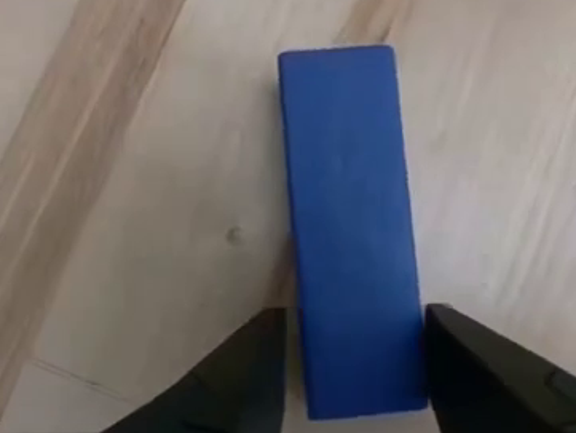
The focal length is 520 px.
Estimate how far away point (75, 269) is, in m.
0.12
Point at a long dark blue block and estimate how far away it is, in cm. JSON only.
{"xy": [361, 320], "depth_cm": 10.4}
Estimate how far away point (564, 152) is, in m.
0.12
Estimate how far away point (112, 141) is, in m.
0.12
